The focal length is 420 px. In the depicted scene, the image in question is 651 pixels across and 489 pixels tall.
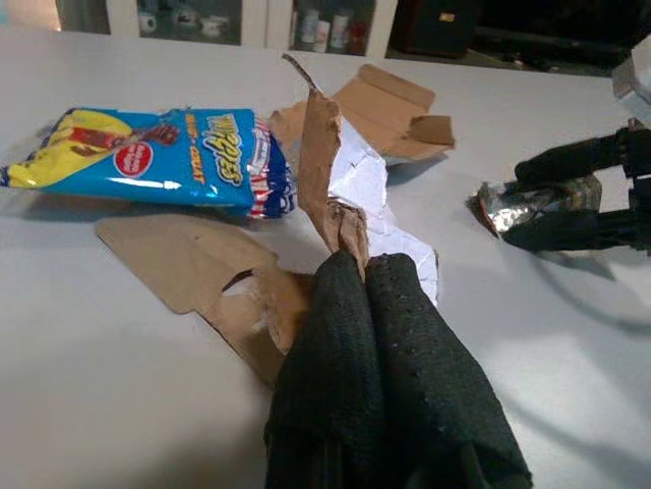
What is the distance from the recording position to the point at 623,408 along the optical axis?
0.185 metres

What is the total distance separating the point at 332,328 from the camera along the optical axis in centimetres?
6.7

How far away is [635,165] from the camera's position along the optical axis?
0.232 m

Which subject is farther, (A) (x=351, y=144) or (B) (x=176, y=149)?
(B) (x=176, y=149)

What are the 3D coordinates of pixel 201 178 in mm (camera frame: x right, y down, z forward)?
(-68, -36, 218)

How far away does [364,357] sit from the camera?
63 millimetres

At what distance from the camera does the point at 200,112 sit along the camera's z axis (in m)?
0.255

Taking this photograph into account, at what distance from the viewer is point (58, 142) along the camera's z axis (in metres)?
0.217

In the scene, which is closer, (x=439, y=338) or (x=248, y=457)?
(x=439, y=338)

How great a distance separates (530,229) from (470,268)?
0.180ft

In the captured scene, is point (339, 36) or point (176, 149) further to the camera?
point (339, 36)

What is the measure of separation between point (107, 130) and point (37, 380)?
14.2 cm

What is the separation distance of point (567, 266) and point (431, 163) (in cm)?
13.9

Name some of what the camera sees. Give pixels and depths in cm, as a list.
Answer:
- torn brown cardboard strip (320, 153): 12.0 cm

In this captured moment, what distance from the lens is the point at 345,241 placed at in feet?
0.352

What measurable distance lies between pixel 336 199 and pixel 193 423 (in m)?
0.094

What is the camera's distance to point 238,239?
223 mm

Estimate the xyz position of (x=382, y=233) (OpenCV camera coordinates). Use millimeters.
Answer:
(15, -4, 123)
